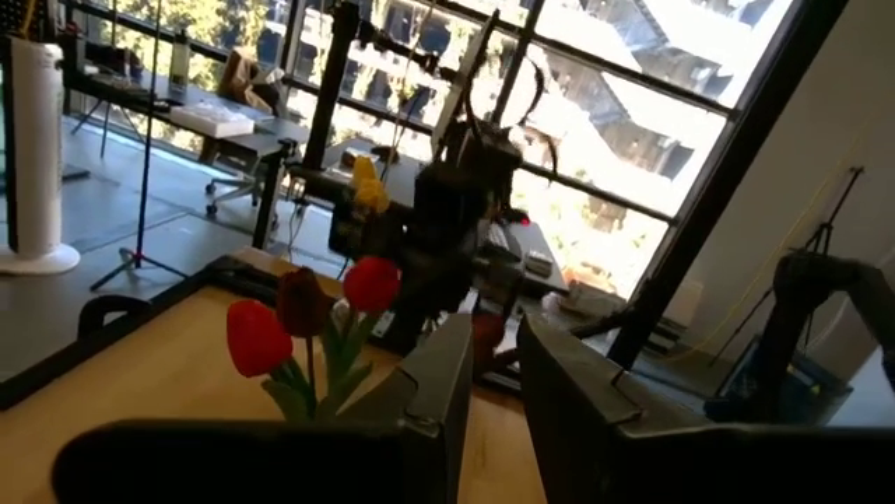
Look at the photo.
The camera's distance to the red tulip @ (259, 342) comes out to 10 inches.
